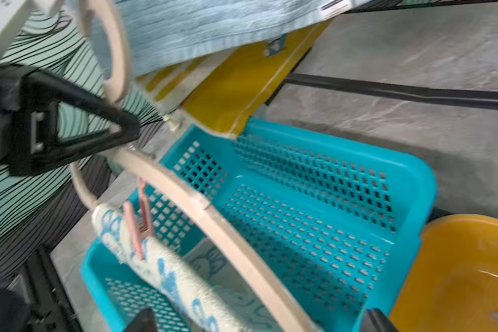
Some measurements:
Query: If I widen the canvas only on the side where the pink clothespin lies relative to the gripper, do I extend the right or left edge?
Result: Left
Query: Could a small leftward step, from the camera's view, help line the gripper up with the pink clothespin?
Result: Yes
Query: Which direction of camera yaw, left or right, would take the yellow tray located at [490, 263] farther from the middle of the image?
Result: Left
